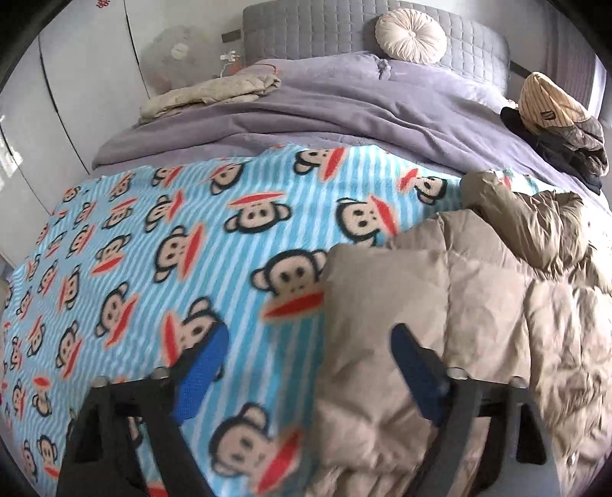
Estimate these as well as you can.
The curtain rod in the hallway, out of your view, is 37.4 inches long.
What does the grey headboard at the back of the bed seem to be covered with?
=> It seems to be covered with quilted, padded fabric or faux leather.
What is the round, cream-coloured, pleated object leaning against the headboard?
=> It is a round cushion.
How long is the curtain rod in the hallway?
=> 37.4 inches
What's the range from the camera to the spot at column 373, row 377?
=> The camera's distance to the spot at column 373, row 377 comes out to 135 mm.
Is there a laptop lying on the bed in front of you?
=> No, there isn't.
